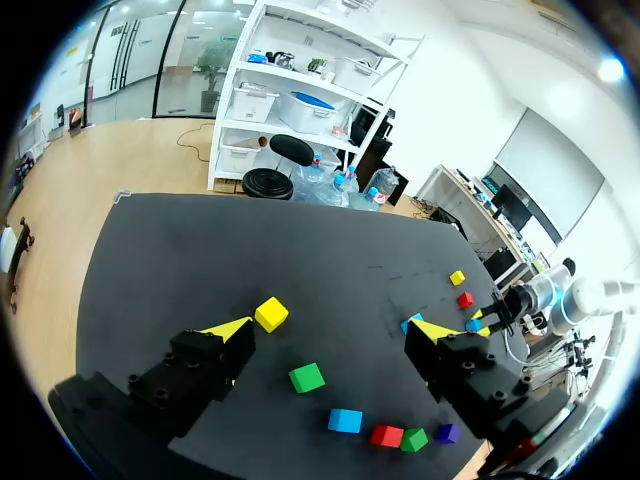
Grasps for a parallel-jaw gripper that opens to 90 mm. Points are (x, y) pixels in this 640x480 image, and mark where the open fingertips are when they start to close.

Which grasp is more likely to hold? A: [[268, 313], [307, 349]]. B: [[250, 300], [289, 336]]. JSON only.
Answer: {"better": "B", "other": "finger_hits_object"}

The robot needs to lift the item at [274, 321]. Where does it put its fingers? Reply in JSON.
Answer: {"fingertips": [[256, 304], [283, 331]]}

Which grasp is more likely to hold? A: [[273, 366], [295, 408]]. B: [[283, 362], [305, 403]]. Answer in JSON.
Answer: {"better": "B", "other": "slips"}

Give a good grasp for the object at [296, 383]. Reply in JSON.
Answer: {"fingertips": [[285, 386], [321, 372]]}

